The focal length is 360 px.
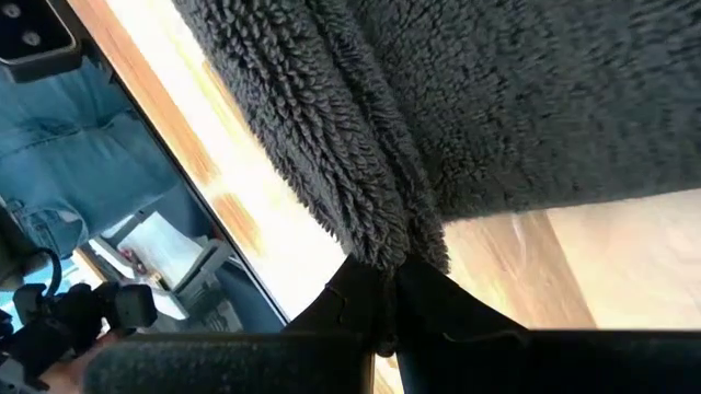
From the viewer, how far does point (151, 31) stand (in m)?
0.195

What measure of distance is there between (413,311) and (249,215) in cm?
18.8

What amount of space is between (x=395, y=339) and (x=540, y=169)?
0.062 metres

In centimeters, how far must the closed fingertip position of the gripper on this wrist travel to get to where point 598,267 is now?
6.7

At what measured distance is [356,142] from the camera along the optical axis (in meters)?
0.096

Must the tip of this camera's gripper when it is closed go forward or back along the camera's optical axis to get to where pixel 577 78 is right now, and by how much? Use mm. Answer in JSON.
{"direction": "back", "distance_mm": 24}

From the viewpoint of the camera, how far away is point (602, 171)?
0.302 feet

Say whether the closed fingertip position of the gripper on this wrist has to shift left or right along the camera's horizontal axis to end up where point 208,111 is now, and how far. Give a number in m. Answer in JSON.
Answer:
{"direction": "left", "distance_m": 0.091}

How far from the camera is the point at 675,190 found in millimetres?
86

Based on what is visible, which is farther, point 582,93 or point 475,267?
point 475,267

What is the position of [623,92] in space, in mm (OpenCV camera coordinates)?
(64, -25, 82)

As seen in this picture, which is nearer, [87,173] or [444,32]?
[444,32]

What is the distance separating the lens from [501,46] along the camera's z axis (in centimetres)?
9.2

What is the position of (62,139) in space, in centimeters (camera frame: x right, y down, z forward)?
(-52.7, -10.8, 64.9)

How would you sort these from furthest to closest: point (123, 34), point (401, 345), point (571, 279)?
point (123, 34)
point (571, 279)
point (401, 345)

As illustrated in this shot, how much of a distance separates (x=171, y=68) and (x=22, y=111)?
0.609m

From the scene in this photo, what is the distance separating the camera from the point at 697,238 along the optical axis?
3.51 inches

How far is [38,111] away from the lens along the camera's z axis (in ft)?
2.020

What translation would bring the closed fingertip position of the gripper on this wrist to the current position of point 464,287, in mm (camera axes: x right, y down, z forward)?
(38, 19, 41)

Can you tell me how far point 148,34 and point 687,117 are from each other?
0.771 ft

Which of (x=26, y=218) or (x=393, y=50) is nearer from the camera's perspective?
(x=393, y=50)

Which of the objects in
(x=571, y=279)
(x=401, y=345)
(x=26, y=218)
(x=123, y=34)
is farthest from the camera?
(x=26, y=218)

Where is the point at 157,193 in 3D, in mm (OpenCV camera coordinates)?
(-423, -11, 781)

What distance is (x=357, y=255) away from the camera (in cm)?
9.1

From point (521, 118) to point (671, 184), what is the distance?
0.038 m

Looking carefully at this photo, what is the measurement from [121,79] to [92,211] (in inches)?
21.20

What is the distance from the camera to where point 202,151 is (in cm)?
23.4
